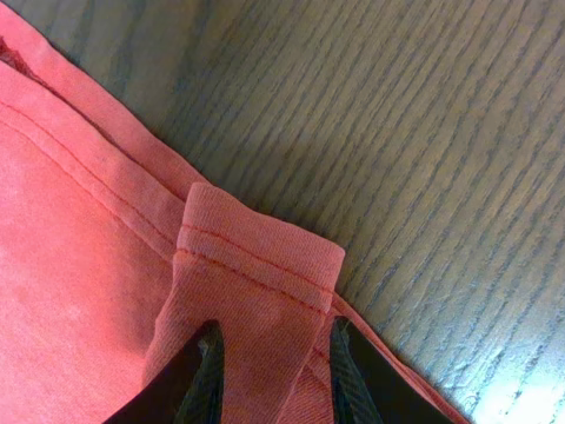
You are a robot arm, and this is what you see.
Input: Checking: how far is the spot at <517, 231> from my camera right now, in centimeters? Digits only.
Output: 10.6
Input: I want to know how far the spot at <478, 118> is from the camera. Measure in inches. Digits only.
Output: 4.3
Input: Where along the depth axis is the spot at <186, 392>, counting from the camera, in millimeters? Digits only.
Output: 62
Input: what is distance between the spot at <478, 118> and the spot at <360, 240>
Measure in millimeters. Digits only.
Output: 48
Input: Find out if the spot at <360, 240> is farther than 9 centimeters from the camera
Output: Yes.
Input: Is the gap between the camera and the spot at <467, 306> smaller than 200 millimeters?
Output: Yes.
